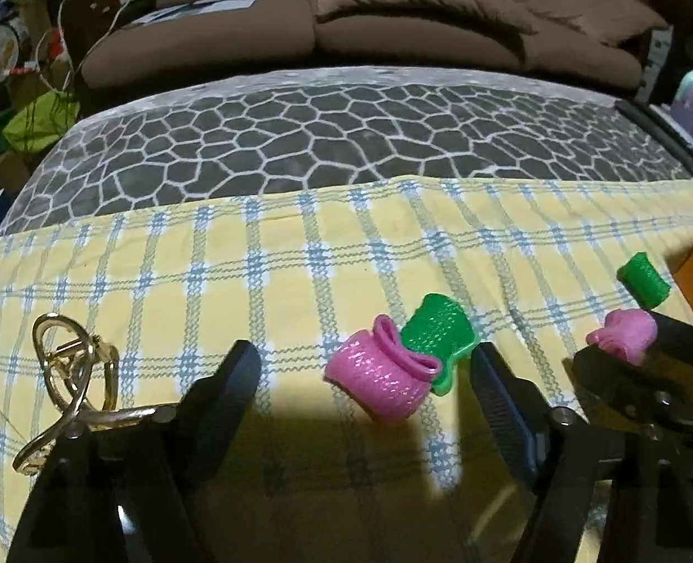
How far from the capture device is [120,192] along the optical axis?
0.188 m

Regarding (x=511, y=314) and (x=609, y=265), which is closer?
(x=511, y=314)

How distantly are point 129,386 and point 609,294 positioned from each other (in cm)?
23.8

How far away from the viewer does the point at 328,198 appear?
180 mm

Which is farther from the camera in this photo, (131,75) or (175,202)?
(131,75)

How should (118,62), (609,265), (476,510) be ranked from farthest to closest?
(118,62), (609,265), (476,510)

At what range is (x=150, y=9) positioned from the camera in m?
0.768

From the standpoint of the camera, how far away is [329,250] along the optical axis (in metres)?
0.158

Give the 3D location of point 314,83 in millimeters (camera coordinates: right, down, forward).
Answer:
(-32, -183, 281)

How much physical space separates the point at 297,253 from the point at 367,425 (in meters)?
0.083

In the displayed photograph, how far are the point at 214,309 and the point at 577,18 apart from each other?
144.9 cm

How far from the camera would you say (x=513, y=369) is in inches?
4.85

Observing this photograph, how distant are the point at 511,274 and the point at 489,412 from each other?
0.083m

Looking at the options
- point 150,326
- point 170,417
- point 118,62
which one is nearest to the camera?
point 170,417

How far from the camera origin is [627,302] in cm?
14.5

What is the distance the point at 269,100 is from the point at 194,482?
0.283 meters

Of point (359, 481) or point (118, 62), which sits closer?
point (359, 481)

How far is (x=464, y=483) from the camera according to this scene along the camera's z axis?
9.9 centimetres

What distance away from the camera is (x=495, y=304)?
0.462 ft

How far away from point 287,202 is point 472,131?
0.162 metres

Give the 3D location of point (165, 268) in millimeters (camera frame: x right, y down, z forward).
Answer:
(-89, -5, 151)

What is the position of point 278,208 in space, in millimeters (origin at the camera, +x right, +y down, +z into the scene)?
(-36, -38, 175)

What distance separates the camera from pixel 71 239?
16.1 centimetres
